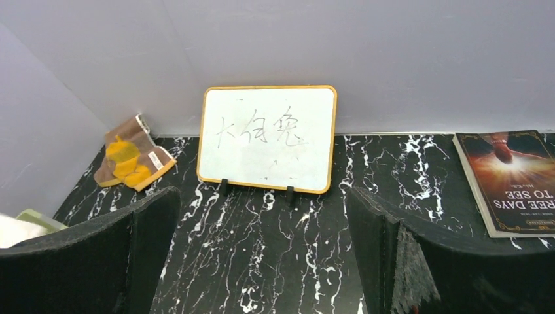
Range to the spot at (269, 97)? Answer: Approximately 59.2 cm.
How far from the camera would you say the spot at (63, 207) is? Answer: That's 72.5 cm.
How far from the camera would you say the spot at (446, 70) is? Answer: 49.6 cm, roughly.
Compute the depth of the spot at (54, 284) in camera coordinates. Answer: 6.4 cm, roughly.
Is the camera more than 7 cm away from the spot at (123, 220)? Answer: yes
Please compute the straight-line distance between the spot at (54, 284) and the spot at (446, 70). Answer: Around 58.5 cm.
